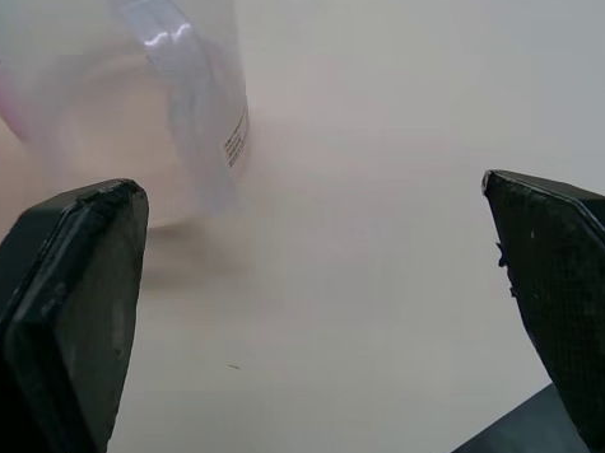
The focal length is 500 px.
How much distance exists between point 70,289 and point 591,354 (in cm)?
6.8

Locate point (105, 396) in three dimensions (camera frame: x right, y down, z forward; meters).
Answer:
(-0.027, 0.024, 0.070)

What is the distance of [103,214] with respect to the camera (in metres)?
0.074

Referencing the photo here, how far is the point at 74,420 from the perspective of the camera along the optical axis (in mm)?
64

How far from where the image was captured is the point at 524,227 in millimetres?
86

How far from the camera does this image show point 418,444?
0.504 ft

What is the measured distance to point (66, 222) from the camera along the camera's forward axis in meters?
0.067

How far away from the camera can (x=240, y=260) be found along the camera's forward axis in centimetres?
19.0

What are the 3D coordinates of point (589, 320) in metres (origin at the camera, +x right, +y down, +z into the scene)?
(0.039, 0.013, 0.069)

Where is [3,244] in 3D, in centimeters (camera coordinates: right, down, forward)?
(-3.8, 0.2, 6.3)

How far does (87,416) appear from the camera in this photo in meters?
0.065

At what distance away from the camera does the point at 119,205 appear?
0.264 feet

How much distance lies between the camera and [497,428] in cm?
15.6

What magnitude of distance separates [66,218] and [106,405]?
0.027 meters
